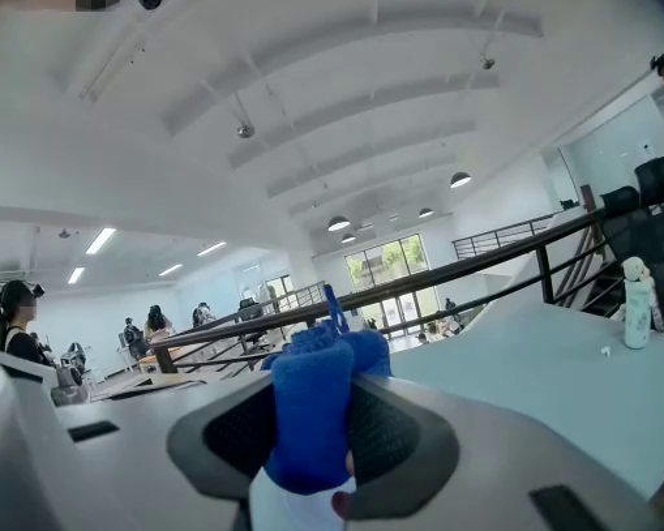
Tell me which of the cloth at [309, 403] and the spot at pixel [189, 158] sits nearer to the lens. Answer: The nearer one is the cloth at [309, 403].
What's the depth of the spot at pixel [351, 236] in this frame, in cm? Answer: I'd estimate 660.1 centimetres.
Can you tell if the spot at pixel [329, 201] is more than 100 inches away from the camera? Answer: Yes.
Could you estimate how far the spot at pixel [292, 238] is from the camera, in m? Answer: 5.989 metres from the camera.
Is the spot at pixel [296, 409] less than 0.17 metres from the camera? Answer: Yes.
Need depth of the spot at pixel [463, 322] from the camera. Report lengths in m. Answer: The depth is 4.898 metres.
